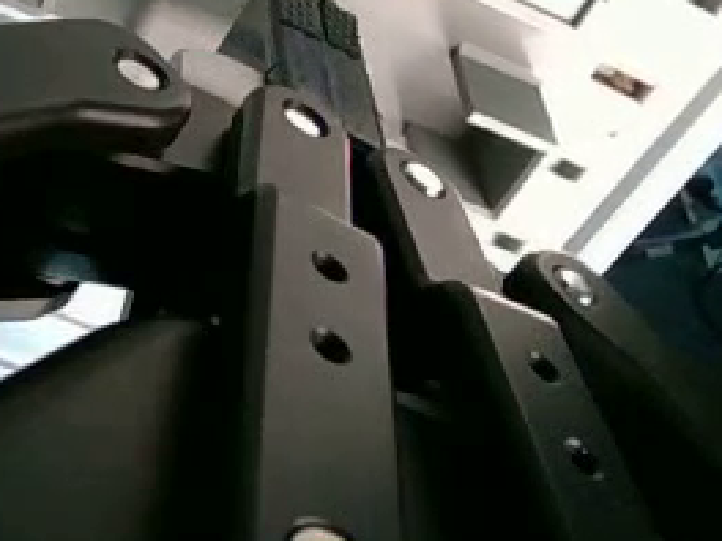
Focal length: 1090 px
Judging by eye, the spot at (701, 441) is 11cm from the camera.
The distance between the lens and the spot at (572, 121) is 41cm.
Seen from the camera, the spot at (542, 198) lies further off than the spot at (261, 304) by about 34cm.
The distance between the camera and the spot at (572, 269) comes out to 13cm.
